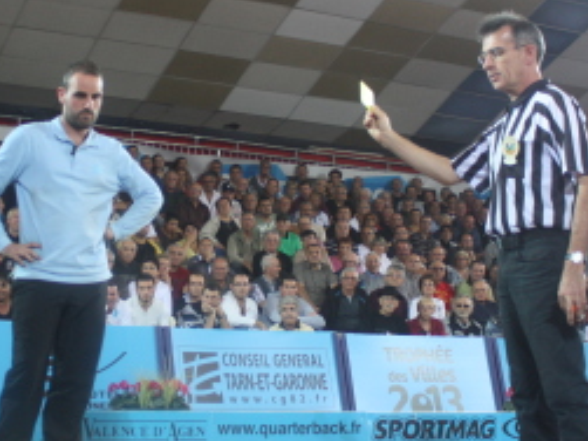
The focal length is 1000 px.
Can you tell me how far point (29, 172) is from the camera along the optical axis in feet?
15.2

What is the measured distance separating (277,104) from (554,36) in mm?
4249

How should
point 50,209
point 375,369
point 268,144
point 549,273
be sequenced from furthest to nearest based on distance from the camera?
point 268,144, point 375,369, point 50,209, point 549,273

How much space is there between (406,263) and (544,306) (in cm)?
879

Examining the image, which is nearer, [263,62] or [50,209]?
[50,209]

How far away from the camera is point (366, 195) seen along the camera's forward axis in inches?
578

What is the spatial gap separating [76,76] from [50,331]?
1.22 meters

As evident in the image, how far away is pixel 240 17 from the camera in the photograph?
13.6m

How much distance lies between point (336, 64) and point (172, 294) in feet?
20.8

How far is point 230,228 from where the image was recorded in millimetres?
12642

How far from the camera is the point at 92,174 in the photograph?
15.4 feet

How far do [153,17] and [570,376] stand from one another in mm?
10477

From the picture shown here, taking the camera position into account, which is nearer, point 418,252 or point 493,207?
point 493,207

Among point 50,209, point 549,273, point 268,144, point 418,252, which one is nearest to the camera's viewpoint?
point 549,273

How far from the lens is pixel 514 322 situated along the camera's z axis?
393 centimetres

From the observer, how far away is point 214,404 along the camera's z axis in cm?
770

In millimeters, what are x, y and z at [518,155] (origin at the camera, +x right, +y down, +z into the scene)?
(851, -246, 3922)

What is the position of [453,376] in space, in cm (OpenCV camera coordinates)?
(140, 138, 904)

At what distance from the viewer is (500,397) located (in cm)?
929

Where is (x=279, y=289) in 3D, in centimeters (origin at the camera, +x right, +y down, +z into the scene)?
(-16, 74, 1072)

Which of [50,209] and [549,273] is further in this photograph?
[50,209]

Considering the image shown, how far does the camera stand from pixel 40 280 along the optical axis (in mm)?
4461

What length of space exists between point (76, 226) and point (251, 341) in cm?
372
